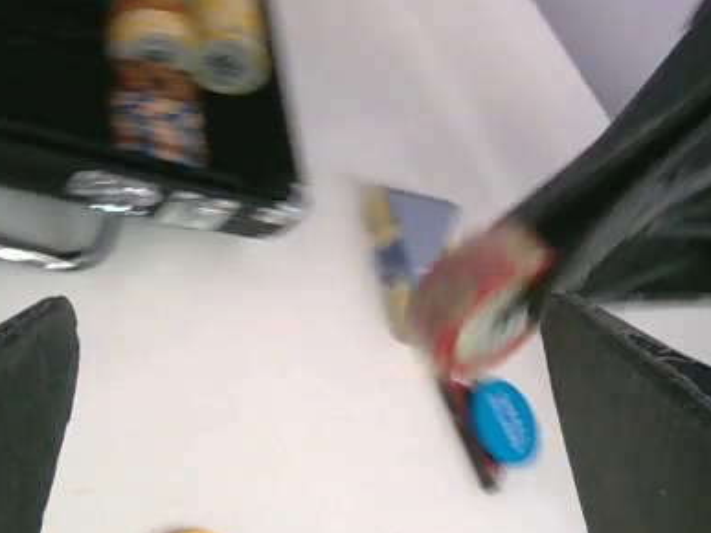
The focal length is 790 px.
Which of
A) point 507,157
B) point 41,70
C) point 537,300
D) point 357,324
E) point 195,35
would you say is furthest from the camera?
point 507,157

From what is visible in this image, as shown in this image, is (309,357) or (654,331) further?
(654,331)

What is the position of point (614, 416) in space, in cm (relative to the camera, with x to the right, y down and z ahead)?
(3.8, 2.2, 11.8)

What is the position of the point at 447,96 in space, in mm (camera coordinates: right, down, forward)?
(70, -133, 611)

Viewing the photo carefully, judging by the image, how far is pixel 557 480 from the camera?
48.5 cm

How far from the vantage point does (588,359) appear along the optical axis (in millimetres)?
129

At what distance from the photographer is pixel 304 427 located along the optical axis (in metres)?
0.381

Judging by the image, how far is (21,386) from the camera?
0.386 feet

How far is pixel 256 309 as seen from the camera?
0.393 meters

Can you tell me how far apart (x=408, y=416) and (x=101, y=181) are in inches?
8.14

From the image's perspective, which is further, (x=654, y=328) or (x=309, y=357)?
(x=654, y=328)

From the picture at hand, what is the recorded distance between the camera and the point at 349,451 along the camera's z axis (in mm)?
392

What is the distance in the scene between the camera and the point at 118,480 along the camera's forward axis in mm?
310

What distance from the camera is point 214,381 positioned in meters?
0.359

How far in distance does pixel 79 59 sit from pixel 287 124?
4.25 inches

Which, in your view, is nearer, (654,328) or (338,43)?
(338,43)

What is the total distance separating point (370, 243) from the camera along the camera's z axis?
471 millimetres

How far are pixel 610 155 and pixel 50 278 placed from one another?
0.768 ft

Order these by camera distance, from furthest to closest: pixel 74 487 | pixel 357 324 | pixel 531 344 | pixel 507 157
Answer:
pixel 507 157, pixel 531 344, pixel 357 324, pixel 74 487

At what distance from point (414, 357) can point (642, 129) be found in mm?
270

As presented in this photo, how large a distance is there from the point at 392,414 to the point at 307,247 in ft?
0.329

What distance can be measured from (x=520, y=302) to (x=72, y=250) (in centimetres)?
21.2

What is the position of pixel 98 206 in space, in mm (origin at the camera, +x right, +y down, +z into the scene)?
(-108, -25, 325)
